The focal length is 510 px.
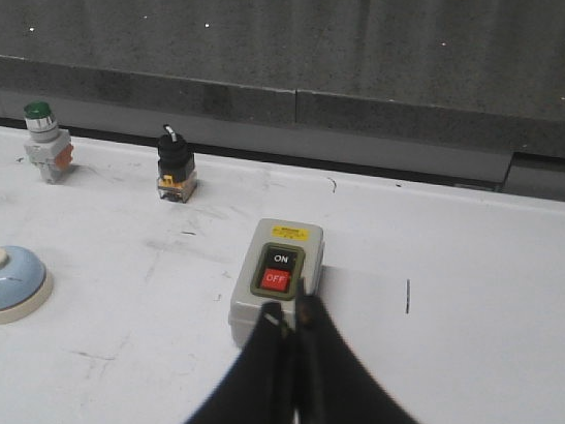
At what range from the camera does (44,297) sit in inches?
16.27

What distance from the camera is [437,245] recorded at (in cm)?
47.5

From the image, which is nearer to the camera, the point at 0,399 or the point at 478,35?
the point at 0,399

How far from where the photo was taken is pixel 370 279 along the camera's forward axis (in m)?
0.441

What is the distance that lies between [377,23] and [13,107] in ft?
1.517

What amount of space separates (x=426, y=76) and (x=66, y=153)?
1.261 ft

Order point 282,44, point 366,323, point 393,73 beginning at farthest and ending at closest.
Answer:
point 282,44 → point 393,73 → point 366,323

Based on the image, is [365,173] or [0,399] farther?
[365,173]

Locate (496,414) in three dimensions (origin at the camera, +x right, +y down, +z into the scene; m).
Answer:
(0.144, 0.136, 0.349)

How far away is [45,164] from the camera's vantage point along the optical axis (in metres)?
0.518

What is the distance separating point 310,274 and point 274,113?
0.698 feet

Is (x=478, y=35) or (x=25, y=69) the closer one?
(x=25, y=69)

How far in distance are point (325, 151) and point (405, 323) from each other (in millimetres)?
224

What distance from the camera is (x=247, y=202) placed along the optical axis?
520 millimetres

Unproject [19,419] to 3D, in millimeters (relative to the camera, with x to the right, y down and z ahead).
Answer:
(-172, 135, 338)

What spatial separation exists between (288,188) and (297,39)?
198mm

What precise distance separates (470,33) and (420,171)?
0.706ft

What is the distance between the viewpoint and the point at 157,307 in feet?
1.356

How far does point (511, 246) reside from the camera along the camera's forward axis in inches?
18.68

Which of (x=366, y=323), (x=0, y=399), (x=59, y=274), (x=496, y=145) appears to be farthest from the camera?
(x=496, y=145)

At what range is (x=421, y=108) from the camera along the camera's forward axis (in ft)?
1.599

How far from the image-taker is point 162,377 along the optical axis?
36.4cm

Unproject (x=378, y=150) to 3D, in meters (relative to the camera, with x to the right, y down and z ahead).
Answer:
(0.104, -0.066, 0.547)
